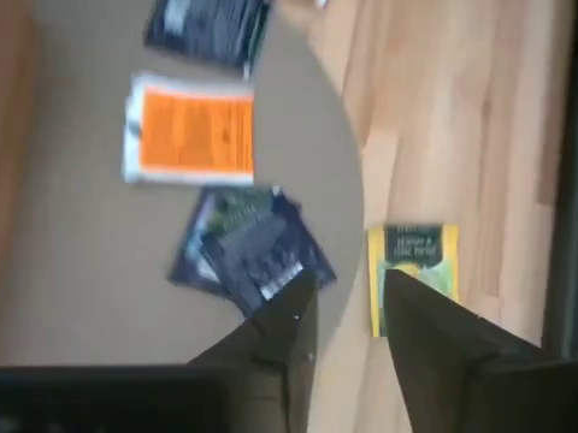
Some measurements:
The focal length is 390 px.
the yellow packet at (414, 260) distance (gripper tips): 174 millimeters
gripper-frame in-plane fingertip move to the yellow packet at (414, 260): 57 millimeters to the right; 67 millimeters down
